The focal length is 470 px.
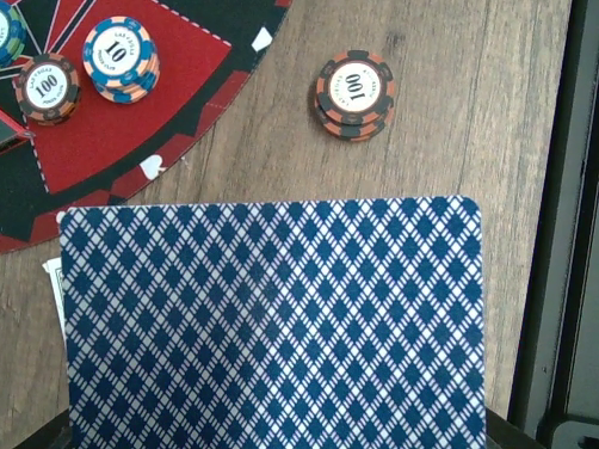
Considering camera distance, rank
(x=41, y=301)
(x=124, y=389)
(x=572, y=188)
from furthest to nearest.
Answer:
(x=41, y=301) → (x=572, y=188) → (x=124, y=389)

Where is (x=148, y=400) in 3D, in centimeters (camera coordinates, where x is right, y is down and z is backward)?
(-2.1, 2.5, -6.4)

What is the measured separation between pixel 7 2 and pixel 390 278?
1.069 ft

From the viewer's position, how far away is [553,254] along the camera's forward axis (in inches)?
9.65

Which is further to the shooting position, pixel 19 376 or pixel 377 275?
pixel 19 376

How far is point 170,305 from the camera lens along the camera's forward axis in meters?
0.065

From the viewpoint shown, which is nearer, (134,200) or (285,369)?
(285,369)

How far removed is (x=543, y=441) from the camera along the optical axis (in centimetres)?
23.6

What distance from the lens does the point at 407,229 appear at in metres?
0.066

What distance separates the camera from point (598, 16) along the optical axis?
253 mm

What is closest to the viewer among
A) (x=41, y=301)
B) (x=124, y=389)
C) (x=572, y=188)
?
(x=124, y=389)

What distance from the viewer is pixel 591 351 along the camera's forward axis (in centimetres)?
23.9

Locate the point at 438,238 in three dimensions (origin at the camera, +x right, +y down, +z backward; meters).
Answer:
(0.019, 0.002, -0.067)

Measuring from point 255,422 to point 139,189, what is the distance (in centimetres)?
22.5

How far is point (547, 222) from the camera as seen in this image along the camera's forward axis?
0.250m

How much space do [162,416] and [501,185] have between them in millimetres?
229

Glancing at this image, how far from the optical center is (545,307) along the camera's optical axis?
0.798 ft

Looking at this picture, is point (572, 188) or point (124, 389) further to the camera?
point (572, 188)

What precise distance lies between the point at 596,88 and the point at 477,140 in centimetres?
6.5

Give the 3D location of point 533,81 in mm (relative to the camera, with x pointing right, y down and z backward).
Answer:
(123, -75, -253)

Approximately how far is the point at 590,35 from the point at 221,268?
268 mm

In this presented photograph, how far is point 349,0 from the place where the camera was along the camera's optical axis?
265mm

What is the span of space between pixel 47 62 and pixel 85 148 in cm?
5.4
